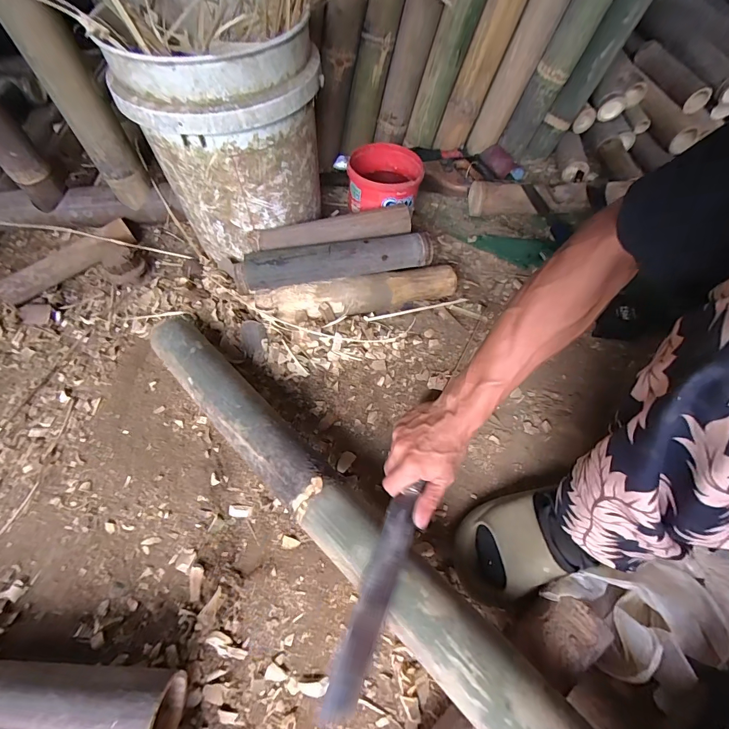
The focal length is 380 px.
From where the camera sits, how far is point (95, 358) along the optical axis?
66.6 cm

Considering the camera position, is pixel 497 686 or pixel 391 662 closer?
pixel 497 686

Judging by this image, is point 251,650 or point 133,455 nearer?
point 251,650

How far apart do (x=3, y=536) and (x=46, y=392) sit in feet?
0.74

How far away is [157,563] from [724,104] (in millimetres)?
1445

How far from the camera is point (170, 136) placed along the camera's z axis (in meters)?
0.54

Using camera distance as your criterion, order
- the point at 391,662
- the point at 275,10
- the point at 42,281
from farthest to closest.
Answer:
the point at 42,281, the point at 275,10, the point at 391,662

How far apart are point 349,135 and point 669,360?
2.910 feet

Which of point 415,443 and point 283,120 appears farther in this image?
point 283,120

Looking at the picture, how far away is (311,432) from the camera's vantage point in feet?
1.97

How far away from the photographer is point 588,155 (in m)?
0.99

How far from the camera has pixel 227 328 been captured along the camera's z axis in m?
0.67

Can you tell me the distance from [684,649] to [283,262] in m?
0.72

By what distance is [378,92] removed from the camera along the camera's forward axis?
82.9 cm

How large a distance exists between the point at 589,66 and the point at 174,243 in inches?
37.03

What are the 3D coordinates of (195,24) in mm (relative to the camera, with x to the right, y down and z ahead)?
(-258, -519, 584)

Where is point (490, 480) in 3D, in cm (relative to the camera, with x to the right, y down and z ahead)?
(18.2, 16.8, 55.3)

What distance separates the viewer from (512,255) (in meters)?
0.78

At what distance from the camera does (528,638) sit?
424 mm

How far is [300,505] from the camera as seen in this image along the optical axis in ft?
1.46

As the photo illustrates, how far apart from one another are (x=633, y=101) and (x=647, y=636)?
1111 mm

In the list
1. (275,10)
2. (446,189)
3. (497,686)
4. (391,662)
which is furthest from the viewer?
(446,189)

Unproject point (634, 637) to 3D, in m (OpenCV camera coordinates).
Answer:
(0.297, 0.300, 0.421)
